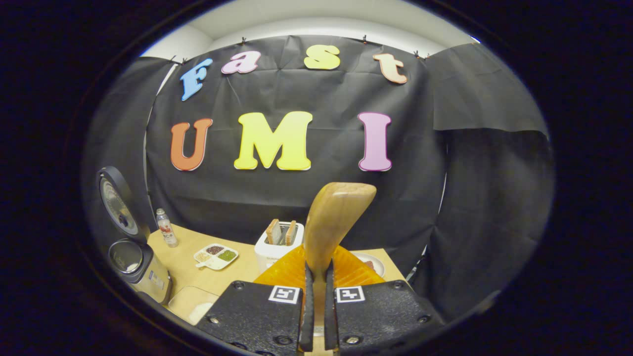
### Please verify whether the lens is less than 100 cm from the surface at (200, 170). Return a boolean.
true

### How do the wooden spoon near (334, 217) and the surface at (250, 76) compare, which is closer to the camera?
wooden spoon near (334, 217)

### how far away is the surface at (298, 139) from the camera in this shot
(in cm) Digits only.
64.9

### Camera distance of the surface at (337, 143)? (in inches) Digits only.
25.4

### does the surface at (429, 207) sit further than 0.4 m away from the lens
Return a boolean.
true

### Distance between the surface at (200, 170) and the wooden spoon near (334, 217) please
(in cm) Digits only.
79.7

